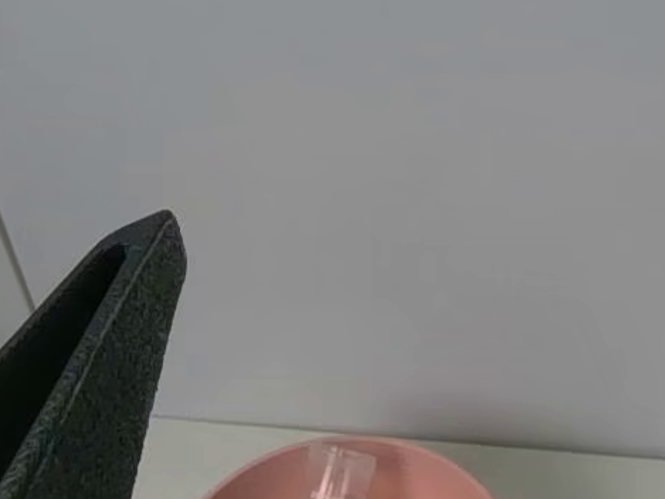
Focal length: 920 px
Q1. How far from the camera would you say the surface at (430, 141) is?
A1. 40.1 centimetres

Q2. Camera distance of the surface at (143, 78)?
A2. 41.0 centimetres

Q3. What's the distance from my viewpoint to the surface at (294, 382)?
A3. 51.7 centimetres

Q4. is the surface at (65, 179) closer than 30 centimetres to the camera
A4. nope

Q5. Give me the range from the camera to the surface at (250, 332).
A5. 49.7 centimetres

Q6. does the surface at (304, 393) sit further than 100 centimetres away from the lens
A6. nope

